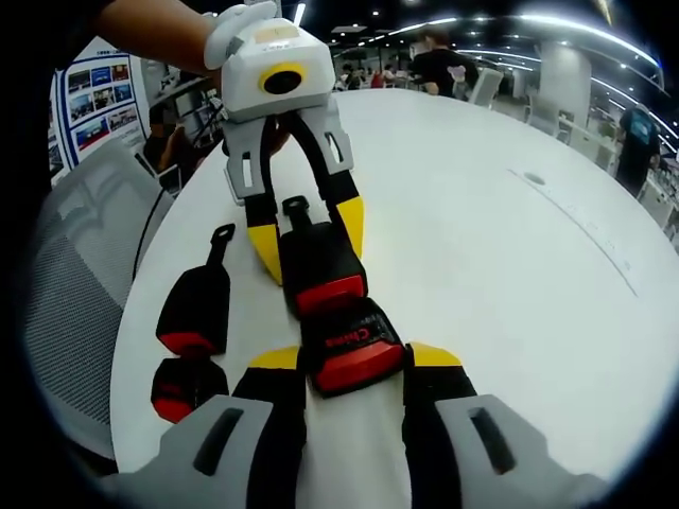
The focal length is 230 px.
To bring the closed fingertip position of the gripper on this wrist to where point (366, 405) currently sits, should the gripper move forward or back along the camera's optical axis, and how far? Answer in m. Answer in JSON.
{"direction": "back", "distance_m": 0.023}

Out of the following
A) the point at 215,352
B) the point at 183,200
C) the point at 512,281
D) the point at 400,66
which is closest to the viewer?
the point at 215,352

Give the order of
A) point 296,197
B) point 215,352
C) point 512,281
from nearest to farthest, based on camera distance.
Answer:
point 215,352 < point 512,281 < point 296,197

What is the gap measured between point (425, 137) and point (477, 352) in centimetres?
42.7

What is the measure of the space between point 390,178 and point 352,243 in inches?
5.85

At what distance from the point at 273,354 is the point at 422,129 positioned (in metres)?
0.53

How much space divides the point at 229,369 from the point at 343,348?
0.09 meters

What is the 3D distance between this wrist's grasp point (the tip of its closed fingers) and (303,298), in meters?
0.04

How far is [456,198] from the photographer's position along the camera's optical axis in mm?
230

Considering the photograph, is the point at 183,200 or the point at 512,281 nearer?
the point at 512,281

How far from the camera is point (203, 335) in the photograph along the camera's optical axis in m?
0.11

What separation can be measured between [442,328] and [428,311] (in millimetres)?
16

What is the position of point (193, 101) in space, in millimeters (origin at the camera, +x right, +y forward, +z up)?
(-1866, 1807, 1843)

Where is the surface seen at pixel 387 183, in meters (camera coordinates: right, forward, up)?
(0.052, 0.266, 0.083)

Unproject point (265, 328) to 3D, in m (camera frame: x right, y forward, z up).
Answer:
(-0.056, 0.145, -0.054)

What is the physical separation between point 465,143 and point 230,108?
1.425 feet

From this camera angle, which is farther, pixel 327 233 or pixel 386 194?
pixel 386 194

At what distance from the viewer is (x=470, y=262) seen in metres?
0.16

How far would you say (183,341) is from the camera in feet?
0.36

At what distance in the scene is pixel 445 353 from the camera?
3.48 inches

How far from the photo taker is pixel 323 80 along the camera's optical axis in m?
0.10

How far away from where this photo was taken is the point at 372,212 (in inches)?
8.89

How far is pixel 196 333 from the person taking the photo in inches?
4.36

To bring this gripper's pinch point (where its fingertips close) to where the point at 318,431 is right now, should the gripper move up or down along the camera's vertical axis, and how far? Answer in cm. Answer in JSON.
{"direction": "down", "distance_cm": 3.6}

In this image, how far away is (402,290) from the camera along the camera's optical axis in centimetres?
15.6

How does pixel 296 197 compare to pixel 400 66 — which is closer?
pixel 296 197

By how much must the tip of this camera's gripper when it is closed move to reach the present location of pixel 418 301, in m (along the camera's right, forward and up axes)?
(0.046, 0.021, 0.027)
